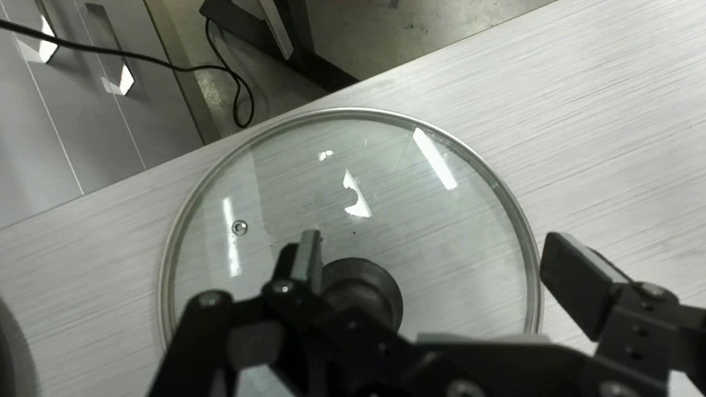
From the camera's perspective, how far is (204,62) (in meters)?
1.19

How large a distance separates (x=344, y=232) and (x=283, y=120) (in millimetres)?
88

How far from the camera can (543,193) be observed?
280mm

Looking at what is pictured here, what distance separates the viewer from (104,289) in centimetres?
28.0

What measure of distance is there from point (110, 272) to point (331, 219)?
15.8 cm

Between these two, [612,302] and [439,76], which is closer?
[612,302]

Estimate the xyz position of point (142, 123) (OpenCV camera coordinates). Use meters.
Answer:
(-0.402, -0.145, 0.767)

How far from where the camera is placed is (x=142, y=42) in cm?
91.0

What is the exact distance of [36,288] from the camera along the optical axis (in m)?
0.28

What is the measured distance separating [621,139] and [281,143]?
0.23 metres

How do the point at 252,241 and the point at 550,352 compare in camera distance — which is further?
the point at 252,241

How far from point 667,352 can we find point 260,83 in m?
1.24

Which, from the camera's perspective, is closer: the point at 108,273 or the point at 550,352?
the point at 550,352

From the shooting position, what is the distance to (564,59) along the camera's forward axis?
10.90 inches

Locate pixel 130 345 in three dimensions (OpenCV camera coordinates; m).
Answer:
(-0.155, 0.101, 0.281)

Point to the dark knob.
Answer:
(364, 286)

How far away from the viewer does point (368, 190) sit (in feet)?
0.92

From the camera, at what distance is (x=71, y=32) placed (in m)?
0.64
